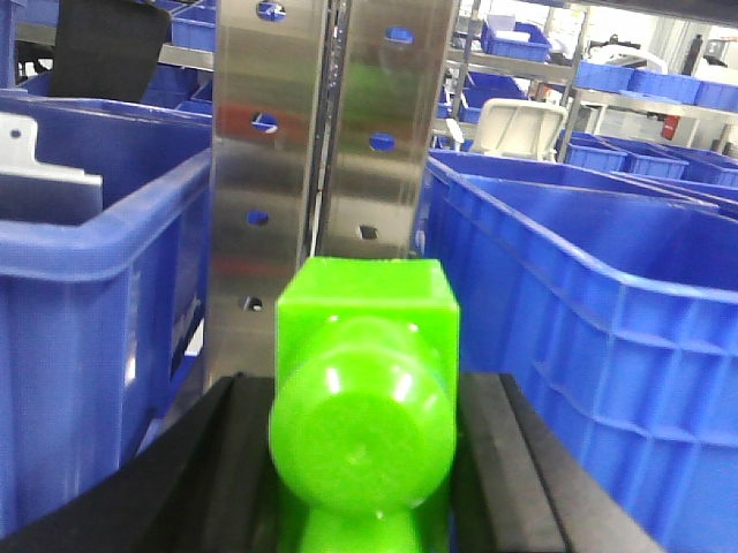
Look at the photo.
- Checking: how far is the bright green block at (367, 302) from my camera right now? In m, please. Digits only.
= 0.096
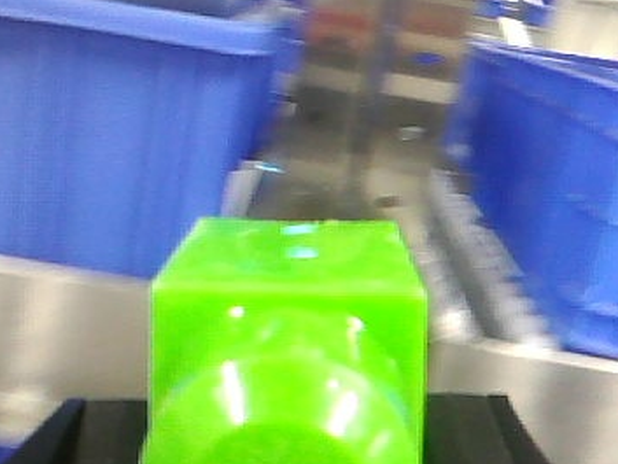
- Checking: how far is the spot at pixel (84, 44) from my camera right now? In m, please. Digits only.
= 0.453
